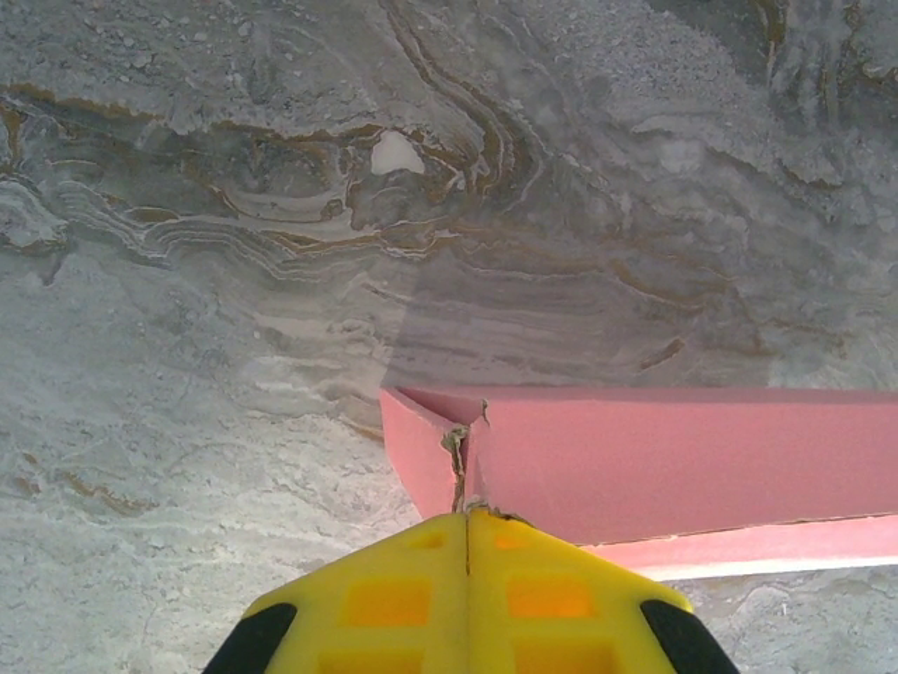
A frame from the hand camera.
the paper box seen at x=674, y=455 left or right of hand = right
